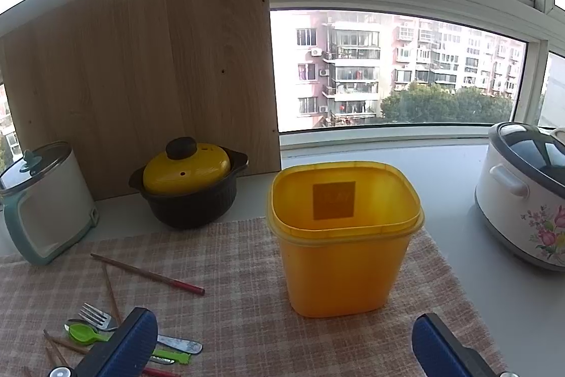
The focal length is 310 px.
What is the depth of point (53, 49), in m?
0.39
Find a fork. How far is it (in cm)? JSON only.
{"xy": [98, 317], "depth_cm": 35.0}
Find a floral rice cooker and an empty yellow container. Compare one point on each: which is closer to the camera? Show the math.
Floral rice cooker: at (547, 198), depth: about 29.9 cm
Empty yellow container: at (342, 236), depth: about 25.2 cm
Depths: 25.2 < 29.9
Closer: empty yellow container
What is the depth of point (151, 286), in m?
0.39
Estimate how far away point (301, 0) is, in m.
0.48
